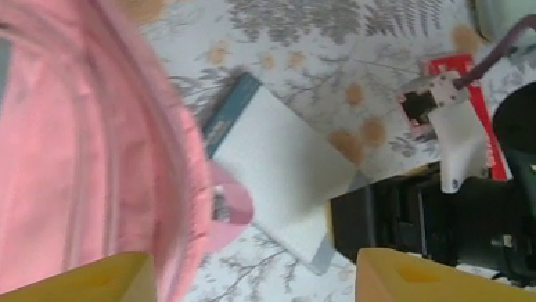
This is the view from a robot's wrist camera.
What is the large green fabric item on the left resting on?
It's pink, not green, and it's on a plant-patterned surface.
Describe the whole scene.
A large pink fabric item fills the left side, next to a flat white rectangular object with a blue-grey band at one end. On the right are black equipment, a white bracket-like part and something red. They are all on a pale surface printed with grey plants and orange-brown spots, and yellow gripper fingers show at the bottom edge.
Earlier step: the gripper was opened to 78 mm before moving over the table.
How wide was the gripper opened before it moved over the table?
The gripper was opened to 78 mm.
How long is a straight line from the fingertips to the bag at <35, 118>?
The bag at <35, 118> is 24.2 cm away.
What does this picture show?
It shows a pink fabric item, a flat white rectangular object and some black equipment on a plant-patterned surface, with a gripper's yellow fingers at the bottom.
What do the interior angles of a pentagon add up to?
The interior angles of a pentagon add up to 540 degrees.
